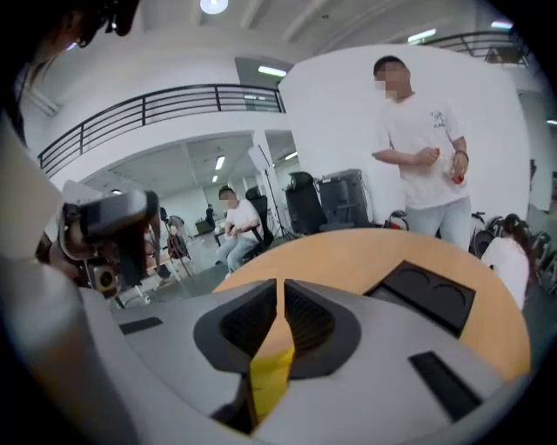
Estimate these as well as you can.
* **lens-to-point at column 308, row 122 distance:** 2.53m.
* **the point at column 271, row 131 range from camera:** 2.90m.
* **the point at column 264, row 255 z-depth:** 0.71m.
